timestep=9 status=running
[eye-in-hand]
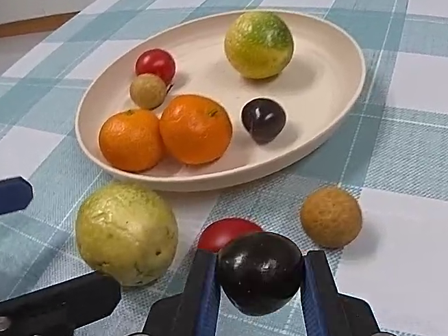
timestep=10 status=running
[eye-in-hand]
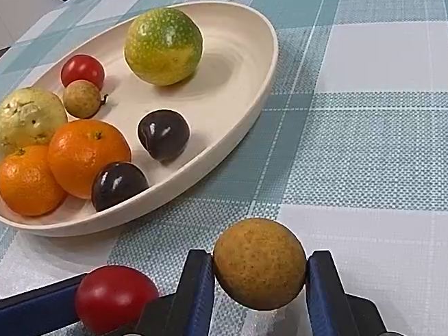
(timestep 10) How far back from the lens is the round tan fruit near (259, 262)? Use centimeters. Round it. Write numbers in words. Eleven centimetres
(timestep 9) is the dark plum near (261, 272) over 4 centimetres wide Nope
